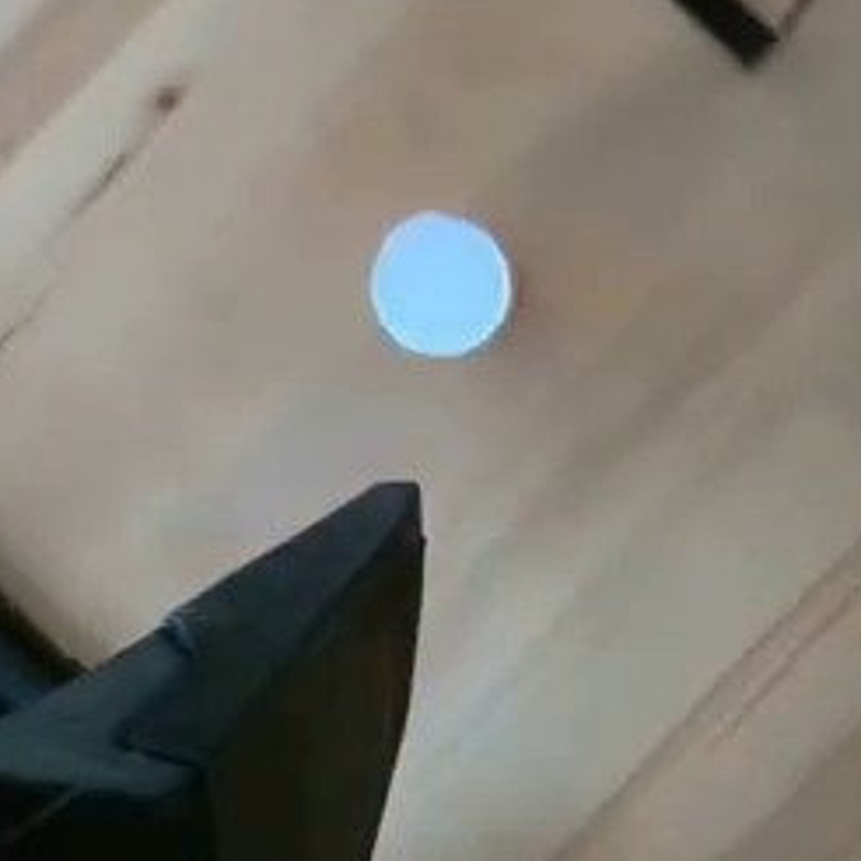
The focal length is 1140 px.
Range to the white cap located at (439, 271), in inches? 8.4
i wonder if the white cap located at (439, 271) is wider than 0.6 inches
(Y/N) Y
